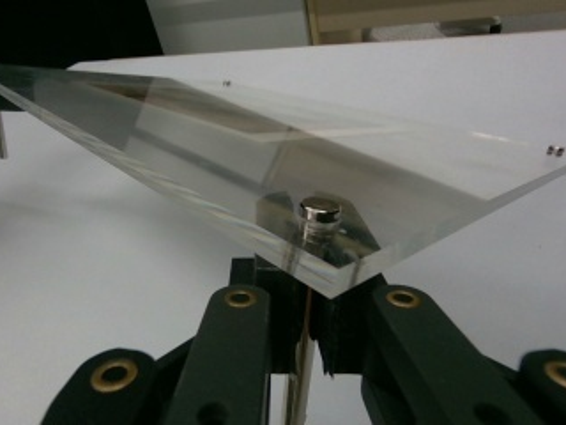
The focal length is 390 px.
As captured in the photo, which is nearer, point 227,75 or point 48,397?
point 48,397

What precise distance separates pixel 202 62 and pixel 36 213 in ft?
1.005

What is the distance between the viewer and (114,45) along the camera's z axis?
134.7 cm

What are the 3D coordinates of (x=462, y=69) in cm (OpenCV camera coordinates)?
(16.1, -12.8, 35.1)

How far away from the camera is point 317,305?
3.41 inches

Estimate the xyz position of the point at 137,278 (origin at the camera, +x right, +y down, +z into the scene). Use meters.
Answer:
(-0.086, 0.039, 0.221)

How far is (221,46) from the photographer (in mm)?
1621

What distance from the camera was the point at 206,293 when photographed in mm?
204

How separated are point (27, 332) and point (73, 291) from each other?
31 millimetres

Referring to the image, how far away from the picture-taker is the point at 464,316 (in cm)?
16.9

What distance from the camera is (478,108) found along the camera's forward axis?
29.6cm

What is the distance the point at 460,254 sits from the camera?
0.637ft

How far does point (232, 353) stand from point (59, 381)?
0.164m

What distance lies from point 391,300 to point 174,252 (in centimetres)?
18.2

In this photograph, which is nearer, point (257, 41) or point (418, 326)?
point (418, 326)

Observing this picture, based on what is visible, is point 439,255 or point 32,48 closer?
point 439,255

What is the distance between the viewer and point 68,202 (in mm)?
302
